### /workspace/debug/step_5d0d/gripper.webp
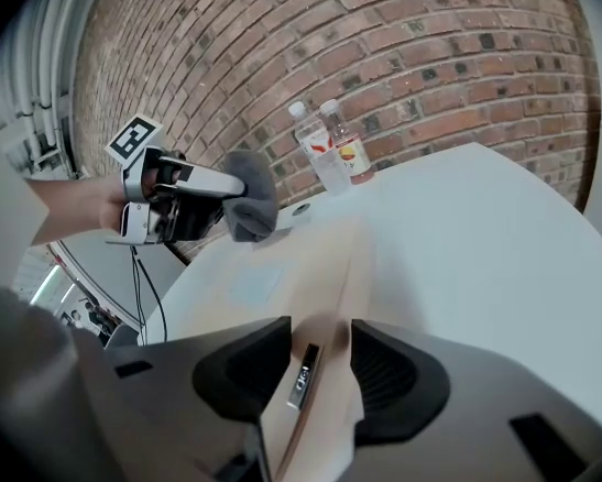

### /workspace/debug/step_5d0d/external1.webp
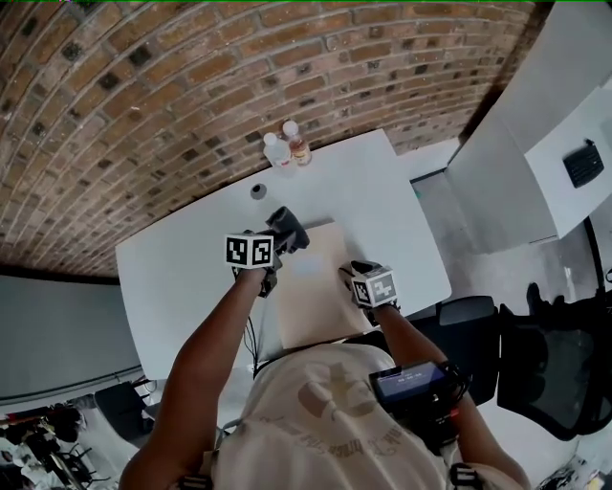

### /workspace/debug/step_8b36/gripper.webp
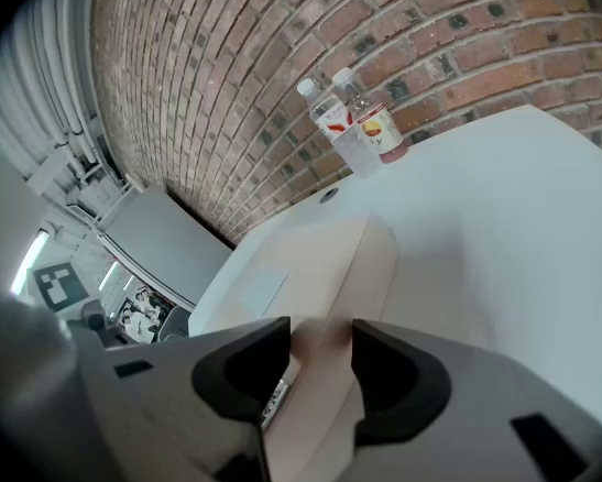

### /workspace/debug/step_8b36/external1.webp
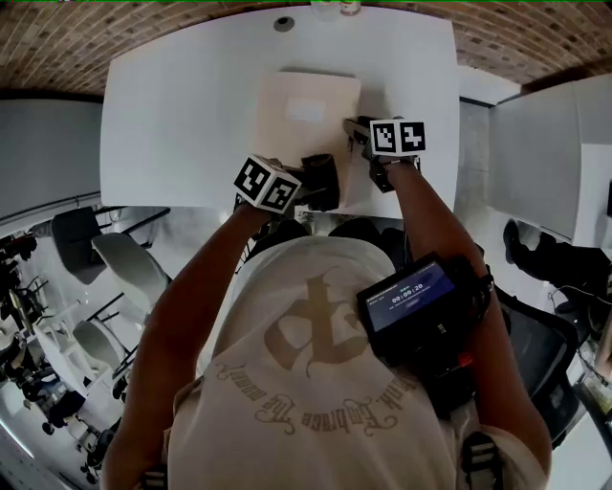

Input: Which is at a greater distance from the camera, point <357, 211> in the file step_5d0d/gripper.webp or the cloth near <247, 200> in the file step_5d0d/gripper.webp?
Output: point <357, 211> in the file step_5d0d/gripper.webp
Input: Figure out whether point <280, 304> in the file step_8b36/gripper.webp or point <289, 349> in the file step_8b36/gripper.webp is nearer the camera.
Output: point <289, 349> in the file step_8b36/gripper.webp
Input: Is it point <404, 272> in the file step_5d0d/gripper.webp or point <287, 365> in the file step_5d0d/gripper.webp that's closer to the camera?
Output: point <287, 365> in the file step_5d0d/gripper.webp
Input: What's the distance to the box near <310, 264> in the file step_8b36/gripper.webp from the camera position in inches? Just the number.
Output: 5.2
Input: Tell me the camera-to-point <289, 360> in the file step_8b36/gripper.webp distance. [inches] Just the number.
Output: 4.0
